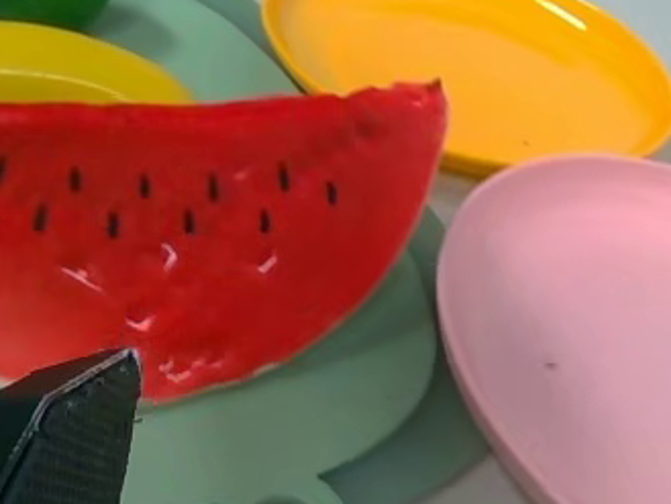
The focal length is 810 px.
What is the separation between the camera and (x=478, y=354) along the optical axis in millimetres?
239

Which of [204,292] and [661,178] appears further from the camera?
[661,178]

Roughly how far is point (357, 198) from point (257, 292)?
37mm

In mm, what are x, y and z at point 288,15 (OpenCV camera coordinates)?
(-22, -110, 386)

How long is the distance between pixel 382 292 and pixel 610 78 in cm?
20.3

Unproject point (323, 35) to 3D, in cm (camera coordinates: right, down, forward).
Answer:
(-0.6, -10.1, 38.8)

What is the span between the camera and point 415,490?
212 mm

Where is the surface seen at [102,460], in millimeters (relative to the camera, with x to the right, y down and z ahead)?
(-25, 23, 86)

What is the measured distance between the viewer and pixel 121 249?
0.194 meters

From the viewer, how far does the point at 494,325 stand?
0.829 feet

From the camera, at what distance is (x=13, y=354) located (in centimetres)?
19.1

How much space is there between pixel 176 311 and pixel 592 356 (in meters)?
0.134

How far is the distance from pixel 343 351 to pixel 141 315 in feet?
0.219

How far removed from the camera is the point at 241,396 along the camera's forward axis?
22.4 cm

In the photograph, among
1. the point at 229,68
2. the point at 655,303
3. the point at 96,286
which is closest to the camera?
the point at 96,286

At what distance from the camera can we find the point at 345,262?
0.735 feet

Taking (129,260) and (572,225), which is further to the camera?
(572,225)

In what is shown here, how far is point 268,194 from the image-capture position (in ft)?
0.678

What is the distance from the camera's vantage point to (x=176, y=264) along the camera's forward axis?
20.2 centimetres

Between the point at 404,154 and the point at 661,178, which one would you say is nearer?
the point at 404,154

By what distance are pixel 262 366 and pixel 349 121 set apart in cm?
7.2

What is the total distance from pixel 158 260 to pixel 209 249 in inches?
0.51

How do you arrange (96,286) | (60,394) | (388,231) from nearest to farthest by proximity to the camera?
1. (60,394)
2. (96,286)
3. (388,231)
